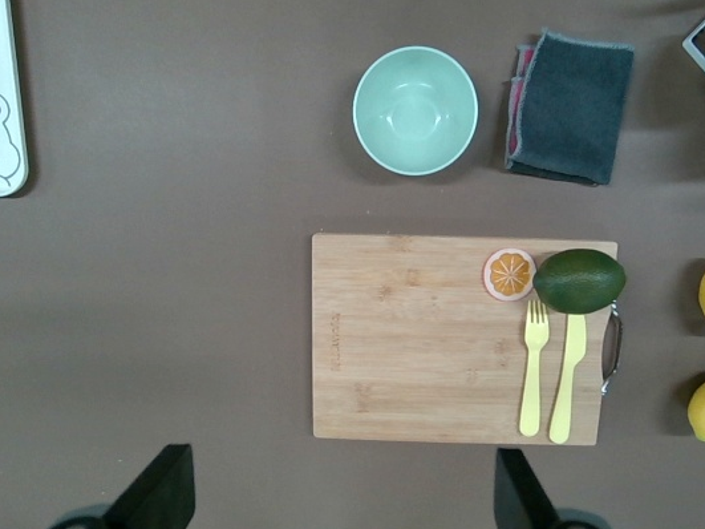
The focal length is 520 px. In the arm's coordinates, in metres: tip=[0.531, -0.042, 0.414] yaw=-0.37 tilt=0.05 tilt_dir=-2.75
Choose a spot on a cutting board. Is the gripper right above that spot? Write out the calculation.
Cutting board: pixel (460, 338)
Spot straight below the gripper: (383, 271)
Error right in the image ~ 0.084 m
Error up in the image ~ -0.075 m
Image right, in the arm's axes = (cos(yaw), sin(yaw)) = (cos(-0.37), sin(-0.37)) = (0.932, -0.362)
Image up, in the arm's axes = (-sin(yaw), cos(yaw)) = (0.362, 0.932)
Move = error right * image right + error up * image up = 0.084 * (0.932, -0.362) + (-0.075) * (0.362, 0.932) = (0.051, -0.100) m
Target = tip + move = (0.531, -0.042) + (0.051, -0.100) = (0.582, -0.142) m
Distance to move = sqrt(0.051**2 + (-0.100)**2) = 0.112 m
Lined up (within 0.02 m)? 0.112 >= 0.02, so no
